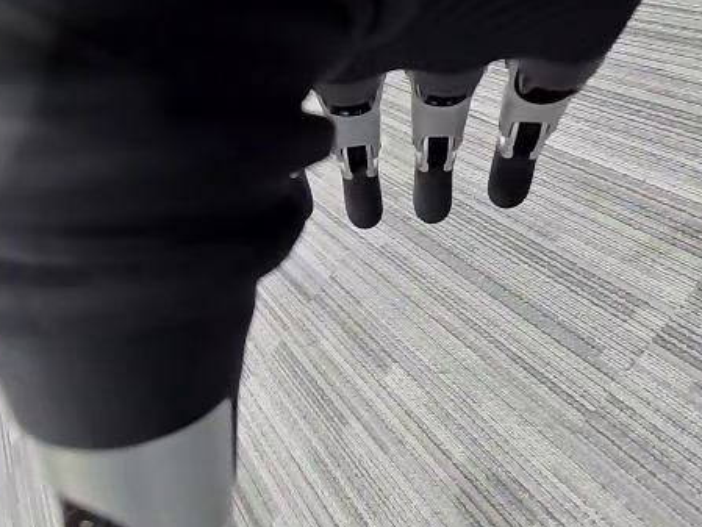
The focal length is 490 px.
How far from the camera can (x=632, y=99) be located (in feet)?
2.205

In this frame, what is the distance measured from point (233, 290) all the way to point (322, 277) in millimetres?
783

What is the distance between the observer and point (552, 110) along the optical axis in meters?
0.138

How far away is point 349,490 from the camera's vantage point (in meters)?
0.656

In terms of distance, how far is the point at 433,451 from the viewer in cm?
61.8

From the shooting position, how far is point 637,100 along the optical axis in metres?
0.667

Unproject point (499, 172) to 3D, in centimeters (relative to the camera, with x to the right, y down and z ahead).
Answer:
(5.3, -3.2, 17.6)

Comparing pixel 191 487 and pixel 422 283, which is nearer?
pixel 191 487

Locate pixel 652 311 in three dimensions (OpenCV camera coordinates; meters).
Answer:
(0.338, 0.055, 0.552)

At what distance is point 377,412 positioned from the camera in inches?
26.92

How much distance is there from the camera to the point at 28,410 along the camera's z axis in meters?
0.068

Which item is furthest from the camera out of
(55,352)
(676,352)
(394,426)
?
(394,426)

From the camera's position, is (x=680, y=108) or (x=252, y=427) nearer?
(x=680, y=108)

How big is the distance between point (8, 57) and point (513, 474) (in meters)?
0.613

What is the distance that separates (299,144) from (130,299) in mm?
29

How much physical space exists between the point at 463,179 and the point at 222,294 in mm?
739

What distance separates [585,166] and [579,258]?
0.443 feet

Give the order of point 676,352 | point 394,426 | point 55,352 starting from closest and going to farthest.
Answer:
point 55,352 < point 676,352 < point 394,426

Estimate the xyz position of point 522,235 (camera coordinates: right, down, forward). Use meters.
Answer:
(0.235, -0.038, 0.675)

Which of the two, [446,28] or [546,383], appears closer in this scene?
[446,28]

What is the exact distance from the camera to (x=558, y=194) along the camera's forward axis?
0.670 m

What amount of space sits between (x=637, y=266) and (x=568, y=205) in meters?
0.121

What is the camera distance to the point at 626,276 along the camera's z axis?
1.911 ft
